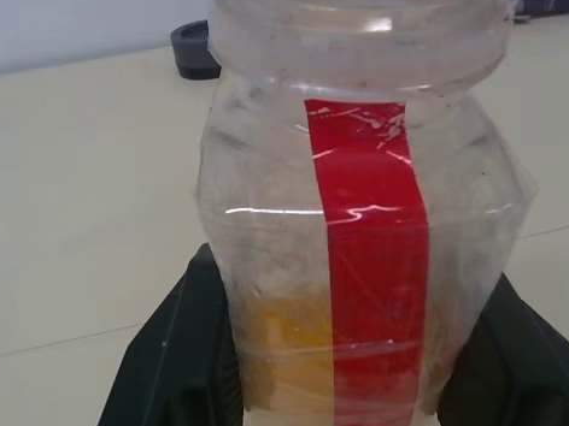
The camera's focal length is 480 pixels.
Distance of the spot at [426, 379] from the lens?
66mm
Any idea how far the spot at [350, 383] is from the spot at [369, 203]?
24mm
From the camera, how far is the spot at [369, 203]?
63mm
Depth-wise, which is further back, the spot at [186, 61] or the spot at [195, 291]?
The spot at [186, 61]
How far is the spot at [17, 354] from me, looking through this camera?
213mm
What is the distance between the spot at [195, 291] and the spot at [426, 379], measured point to point?
35mm
How far away from the viewer does the spot at [350, 383] sit?
64mm
What distance is the spot at [314, 402] from the camera at?
66mm
